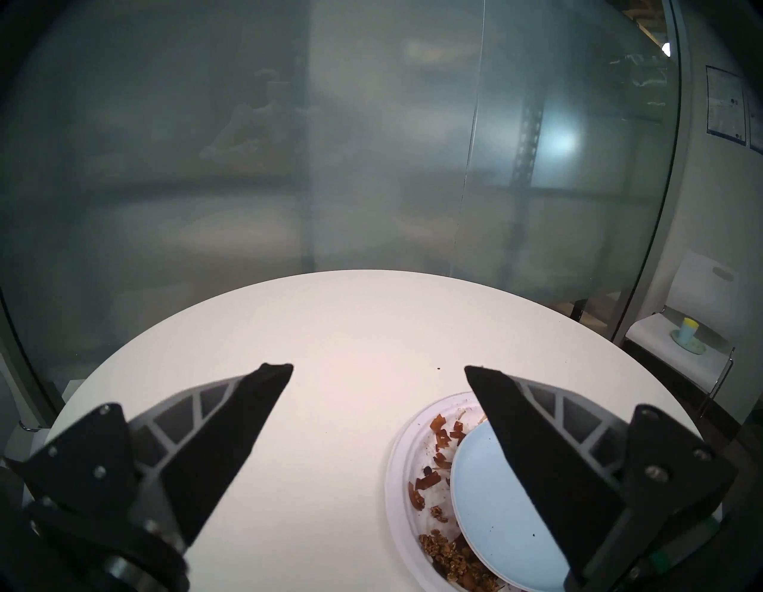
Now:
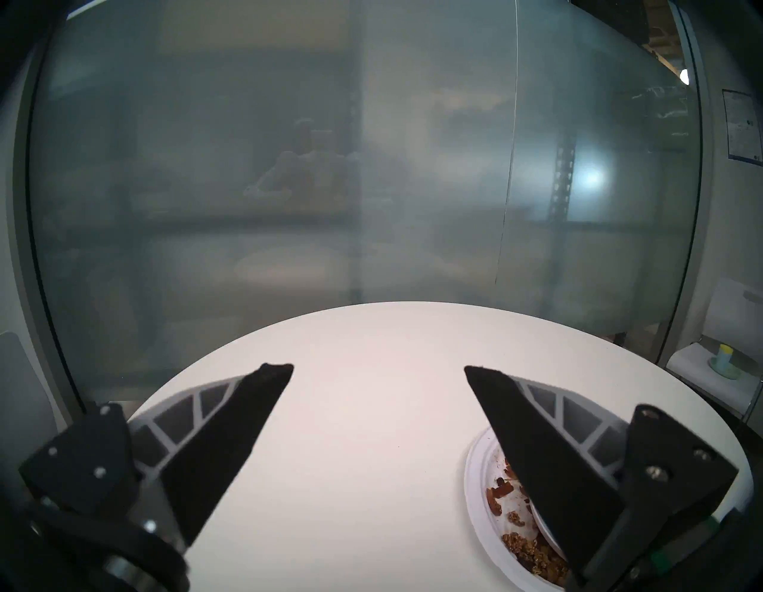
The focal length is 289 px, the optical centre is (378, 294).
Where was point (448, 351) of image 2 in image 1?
[395, 324]
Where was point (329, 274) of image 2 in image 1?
[279, 240]
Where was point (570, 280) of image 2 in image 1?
[531, 246]
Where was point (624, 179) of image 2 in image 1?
[595, 145]
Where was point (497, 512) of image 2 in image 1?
[419, 506]
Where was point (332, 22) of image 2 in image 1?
out of view
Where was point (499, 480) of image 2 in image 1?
[426, 469]
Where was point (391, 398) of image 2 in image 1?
[328, 377]
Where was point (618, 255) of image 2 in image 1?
[583, 223]
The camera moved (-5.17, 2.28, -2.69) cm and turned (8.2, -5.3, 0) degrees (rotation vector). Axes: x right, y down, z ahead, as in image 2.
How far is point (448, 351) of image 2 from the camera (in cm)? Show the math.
Match in image 1: (395, 324)
Lens distortion: small
Without the rotation = (395, 324) rotated by (-8.2, 5.3, 0) degrees = (423, 367)
Shift in x = 423 - 448 = -25 px
Pixels from centre = 423 - 378 = 45 px
Depth = (focal length * move right - pixels from centre * move ahead) / shift = (289 * (-5.17) - 45 * (-2.69)) / (-25) = (-1494.13 - (-121.05)) / (-25) = -1373.08 / (-25) = 54.9 cm
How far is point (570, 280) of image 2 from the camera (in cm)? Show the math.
Match in image 1: (531, 246)
Lens distortion: too large to triangulate
Estimated depth: about 104.4 cm
